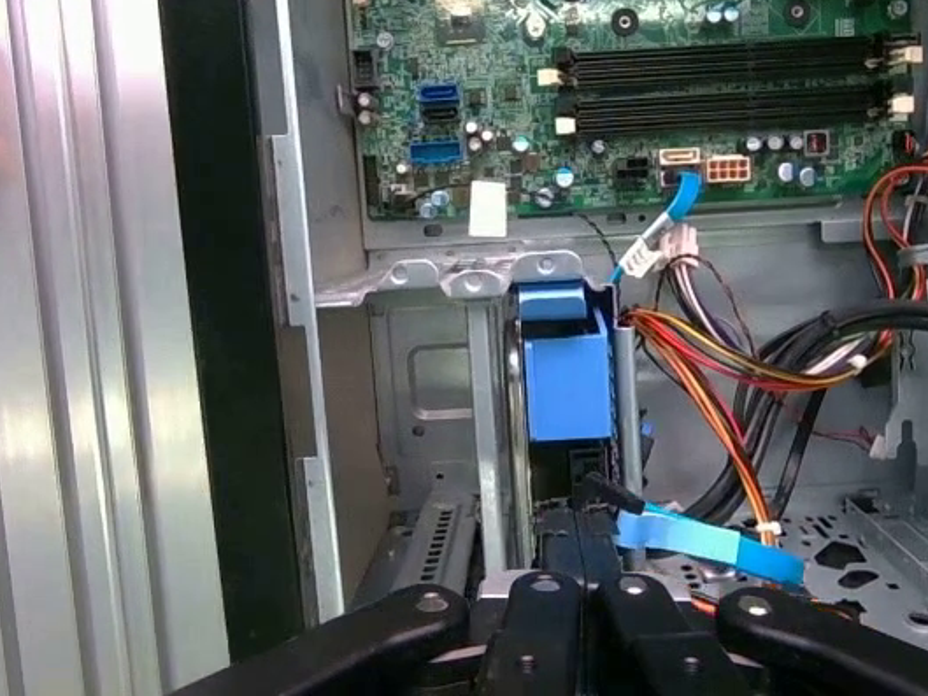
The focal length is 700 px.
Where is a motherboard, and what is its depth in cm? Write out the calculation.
Pixel: (583, 30)
Edges: (353, 38), (911, 18)
Size in pixels = sqrt((911 - 353)^2 + (38 - 18)^2) = 558 px
Actual size: about 24.9 cm
Distance from the camera = focal length * actual size / size in pixels = 700 * 24.9 / 558 = 31.2 cm
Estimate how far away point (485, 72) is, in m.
0.311
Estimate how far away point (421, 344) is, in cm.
33.8
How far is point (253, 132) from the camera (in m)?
0.157
